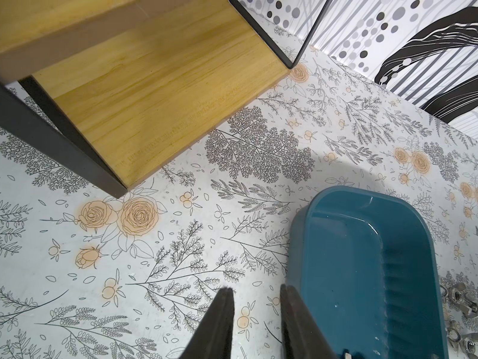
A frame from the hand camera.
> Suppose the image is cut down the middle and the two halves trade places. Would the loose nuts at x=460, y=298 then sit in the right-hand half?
no
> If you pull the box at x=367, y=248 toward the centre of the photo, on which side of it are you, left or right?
left
